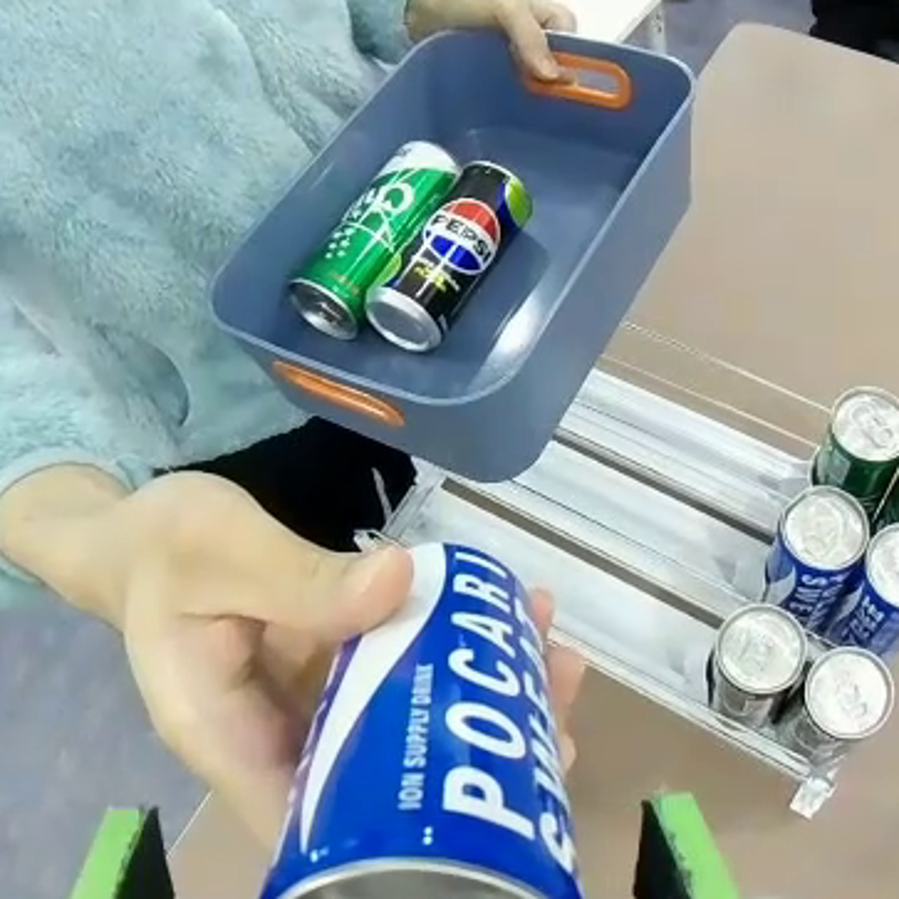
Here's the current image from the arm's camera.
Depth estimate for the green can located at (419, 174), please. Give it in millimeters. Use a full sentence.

Seen from the camera, the green can located at (419, 174) lies at a depth of 505 millimeters.

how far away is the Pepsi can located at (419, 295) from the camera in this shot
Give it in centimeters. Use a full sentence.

The distance from the camera to the Pepsi can located at (419, 295) is 47.6 centimeters.

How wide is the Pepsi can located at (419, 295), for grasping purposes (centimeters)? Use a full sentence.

In reality, the Pepsi can located at (419, 295) is 4.4 centimeters wide.

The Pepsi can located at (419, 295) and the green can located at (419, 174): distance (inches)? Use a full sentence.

The distance separating the Pepsi can located at (419, 295) and the green can located at (419, 174) is roughly 3.6 inches.

